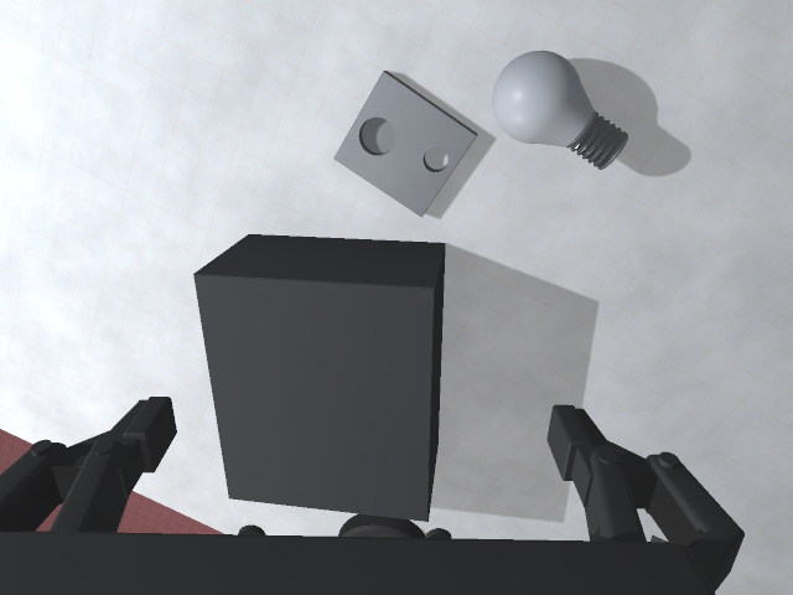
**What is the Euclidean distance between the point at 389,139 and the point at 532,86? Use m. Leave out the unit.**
0.11

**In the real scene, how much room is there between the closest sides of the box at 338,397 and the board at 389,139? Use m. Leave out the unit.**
0.02

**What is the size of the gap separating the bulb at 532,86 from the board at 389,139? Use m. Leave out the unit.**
0.02

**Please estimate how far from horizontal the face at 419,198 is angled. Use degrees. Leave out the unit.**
0

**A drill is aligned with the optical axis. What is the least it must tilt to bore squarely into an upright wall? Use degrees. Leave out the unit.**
65

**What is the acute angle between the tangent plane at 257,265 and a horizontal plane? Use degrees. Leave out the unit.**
90

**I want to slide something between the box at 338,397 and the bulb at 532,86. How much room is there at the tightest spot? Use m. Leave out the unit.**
0.09

